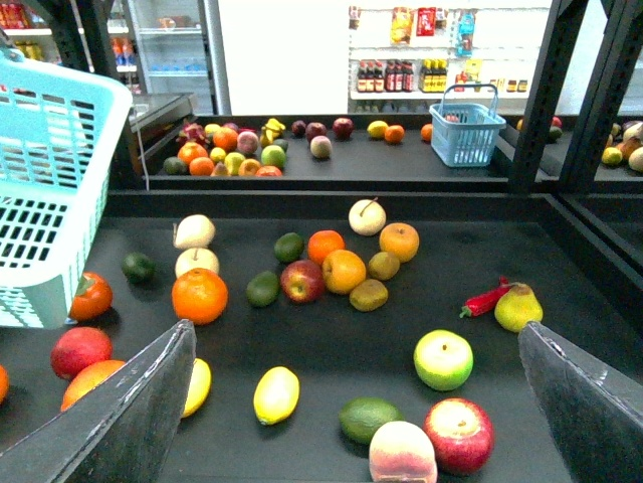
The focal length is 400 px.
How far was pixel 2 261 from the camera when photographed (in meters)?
0.50

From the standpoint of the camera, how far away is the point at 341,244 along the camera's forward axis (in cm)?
83.9

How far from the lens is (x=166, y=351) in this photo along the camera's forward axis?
84 mm

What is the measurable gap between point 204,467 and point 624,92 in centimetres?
113.5

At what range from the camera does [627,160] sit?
1.41 metres

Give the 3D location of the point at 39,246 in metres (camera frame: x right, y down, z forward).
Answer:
(-0.358, 0.000, 0.503)

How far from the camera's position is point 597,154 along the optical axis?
0.99 meters

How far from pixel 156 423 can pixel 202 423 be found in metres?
0.52

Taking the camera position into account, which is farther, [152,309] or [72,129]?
[152,309]

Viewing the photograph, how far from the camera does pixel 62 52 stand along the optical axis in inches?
34.47

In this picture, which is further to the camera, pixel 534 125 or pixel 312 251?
pixel 534 125

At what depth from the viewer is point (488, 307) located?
2.365ft

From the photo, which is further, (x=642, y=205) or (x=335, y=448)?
(x=642, y=205)

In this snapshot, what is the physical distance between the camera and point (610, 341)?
0.67 meters

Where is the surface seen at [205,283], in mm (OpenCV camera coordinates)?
(-196, 63, 678)

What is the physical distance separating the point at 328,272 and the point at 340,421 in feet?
0.99

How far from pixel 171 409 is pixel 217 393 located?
544mm

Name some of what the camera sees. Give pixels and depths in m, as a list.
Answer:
- shelf [462,252]: 0.905 m
- lemon [276,394]: 0.530 m
